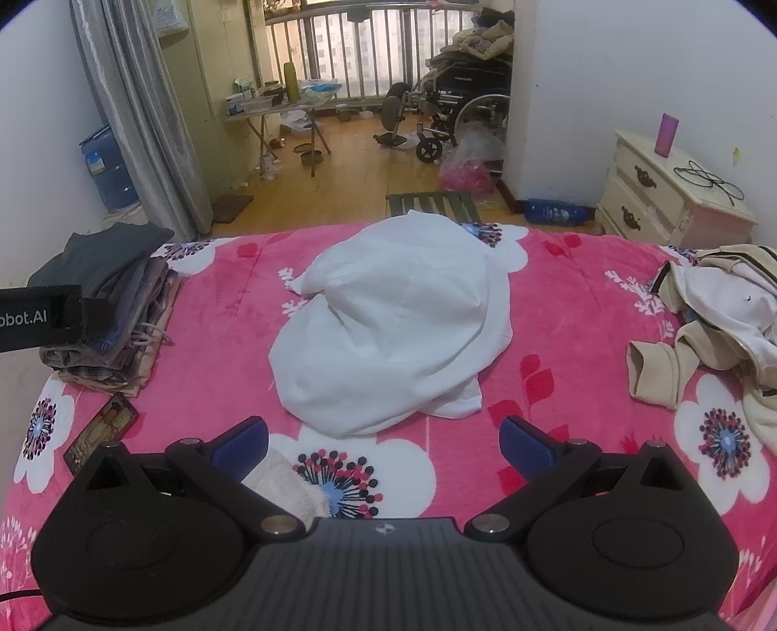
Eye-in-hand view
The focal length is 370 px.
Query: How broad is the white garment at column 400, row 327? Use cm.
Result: Looks like 32.2 cm.
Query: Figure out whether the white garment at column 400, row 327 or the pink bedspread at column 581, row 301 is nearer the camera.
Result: Going with the white garment.
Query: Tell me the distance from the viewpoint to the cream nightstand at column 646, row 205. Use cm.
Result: It's 95.3 cm away.
